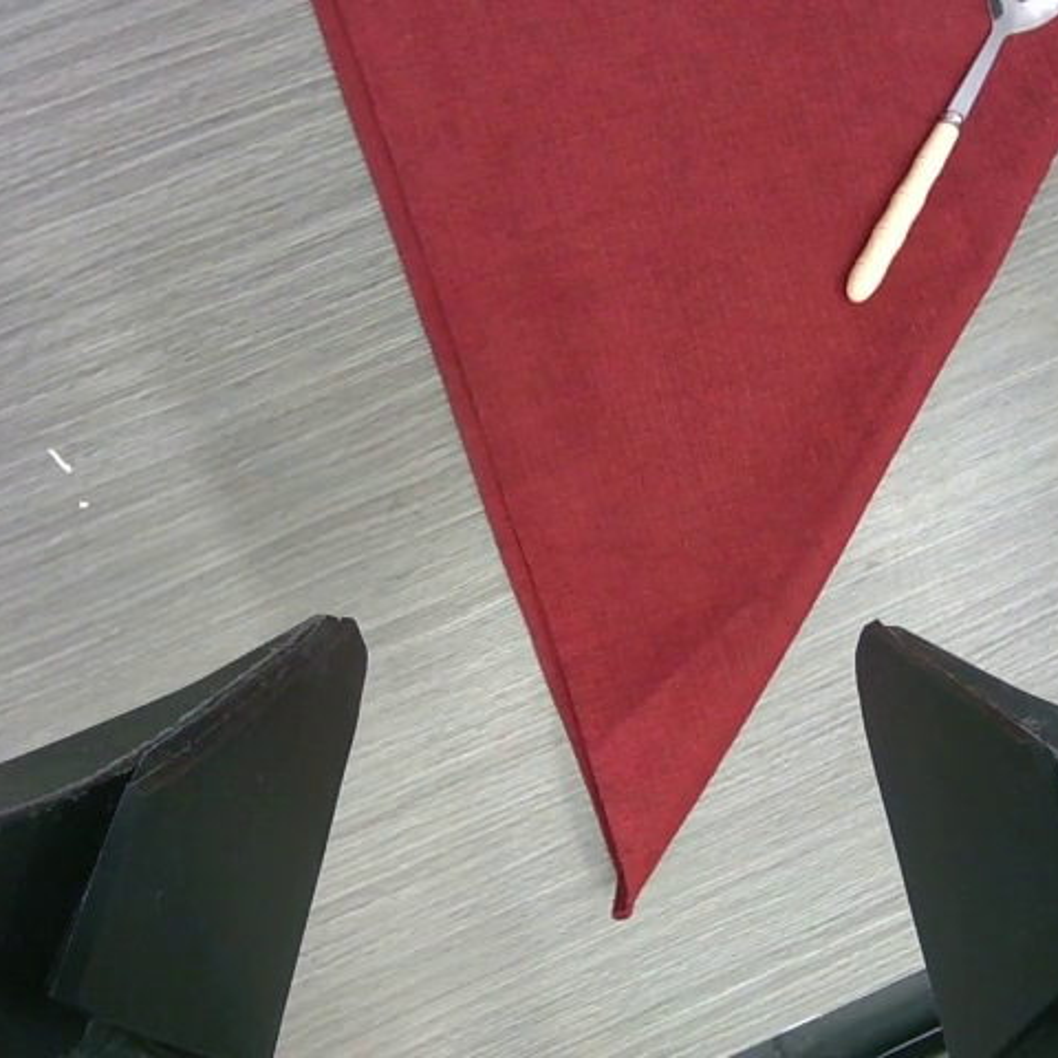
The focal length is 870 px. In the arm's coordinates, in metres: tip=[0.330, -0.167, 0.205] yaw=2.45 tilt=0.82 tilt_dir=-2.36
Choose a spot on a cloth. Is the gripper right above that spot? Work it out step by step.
Cloth: pixel (633, 192)
Going straight down, the gripper lands at: (561, 548)
Error right in the picture ≈ 0.027 m
Error up in the picture ≈ 0.134 m
Picture right, in the arm's axes = (cos(yaw), sin(yaw)) = (cos(2.45), sin(2.45)) = (-0.770, 0.638)
Picture up, in the arm's axes = (-sin(yaw), cos(yaw)) = (-0.638, -0.770)
Move = error right × picture right + error up × picture up = 0.027 × (-0.770, 0.638) + 0.134 × (-0.638, -0.770) = (-0.106, -0.086) m
New position = tip + move = (0.330, -0.167) + (-0.106, -0.086) = (0.224, -0.253) m
Distance to move = √((-0.106)² + (-0.086)²) = 0.136 m
Lined up (within 0.02 m)? 0.136 ≥ 0.02, so no
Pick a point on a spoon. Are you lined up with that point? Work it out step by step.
Spoon: pixel (869, 274)
Going straight down, the gripper lands at: (561, 548)
Error right in the picture ≈ 0.116 m
Error up in the picture ≈ 0.106 m
Picture right, in the arm's axes = (cos(yaw), sin(yaw)) = (cos(2.45), sin(2.45)) = (-0.770, 0.638)
Picture up, in the arm's axes = (-sin(yaw), cos(yaw)) = (-0.638, -0.770)
Move = error right × picture right + error up × picture up = 0.116 × (-0.770, 0.638) + 0.106 × (-0.638, -0.770) = (-0.157, -0.008) m
New position = tip + move = (0.330, -0.167) + (-0.157, -0.008) = (0.173, -0.175) m
Distance to move = √((-0.157)² + (-0.008)²) = 0.157 m
Lined up (within 0.02 m)? 0.157 ≥ 0.02, so no
